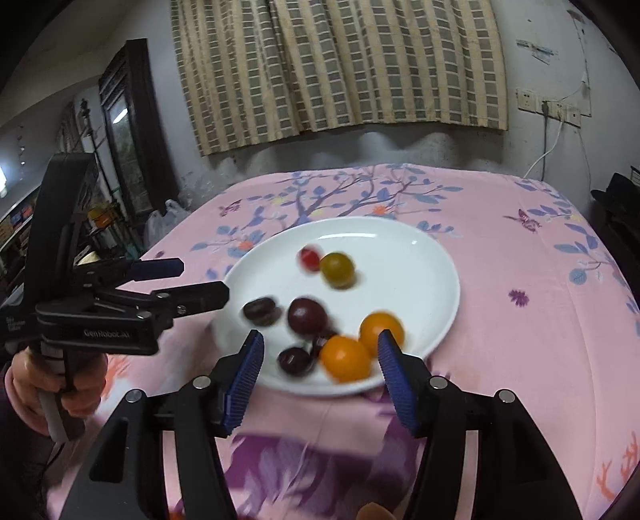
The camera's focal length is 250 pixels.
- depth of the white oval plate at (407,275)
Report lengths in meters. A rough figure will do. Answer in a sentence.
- The depth of the white oval plate at (407,275) is 0.26 meters.
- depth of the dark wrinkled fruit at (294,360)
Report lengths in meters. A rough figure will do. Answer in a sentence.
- The depth of the dark wrinkled fruit at (294,360) is 0.18 meters.
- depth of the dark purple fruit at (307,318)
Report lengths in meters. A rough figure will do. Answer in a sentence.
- The depth of the dark purple fruit at (307,318) is 0.20 meters.
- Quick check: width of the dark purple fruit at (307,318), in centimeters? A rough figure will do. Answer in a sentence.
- From the image, the width of the dark purple fruit at (307,318) is estimated at 3 centimeters.
